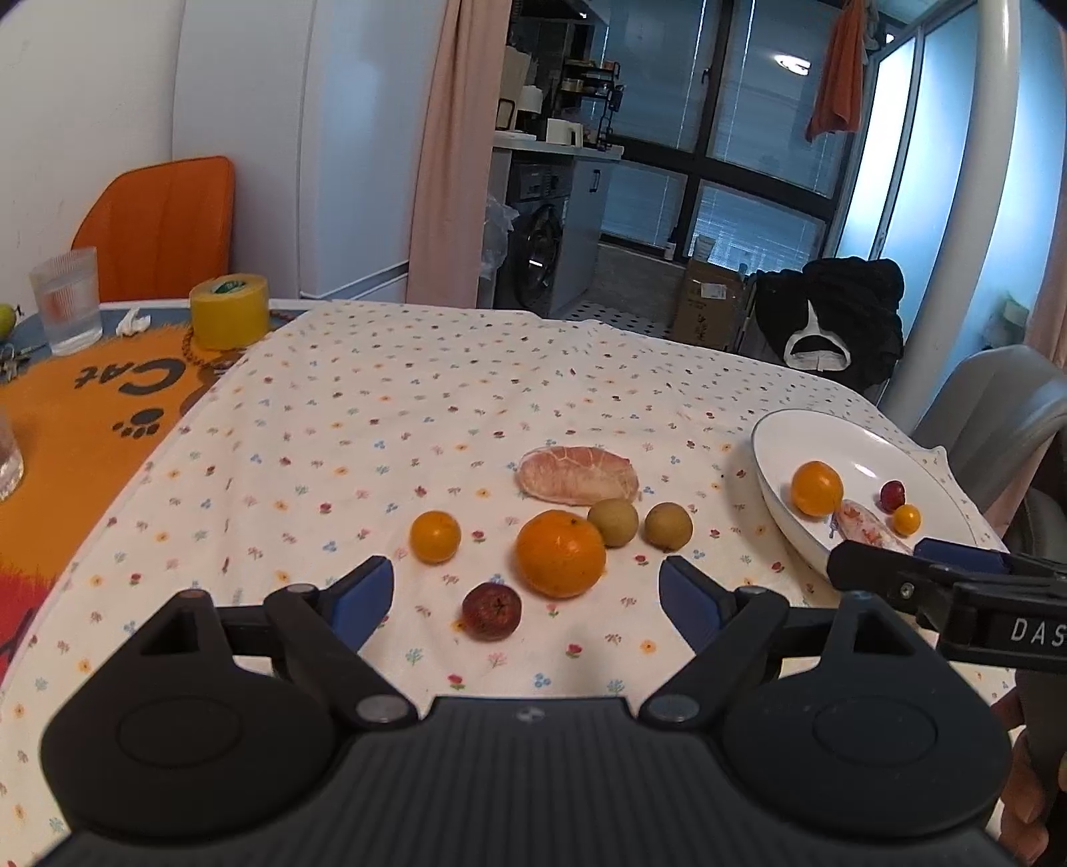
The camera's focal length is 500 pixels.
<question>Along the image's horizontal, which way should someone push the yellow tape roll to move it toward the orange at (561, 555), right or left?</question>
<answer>Right</answer>
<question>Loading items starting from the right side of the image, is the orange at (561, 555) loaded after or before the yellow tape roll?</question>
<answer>Before</answer>
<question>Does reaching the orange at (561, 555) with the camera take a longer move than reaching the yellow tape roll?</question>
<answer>No</answer>
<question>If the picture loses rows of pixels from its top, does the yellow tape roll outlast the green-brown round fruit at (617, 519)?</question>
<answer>No</answer>
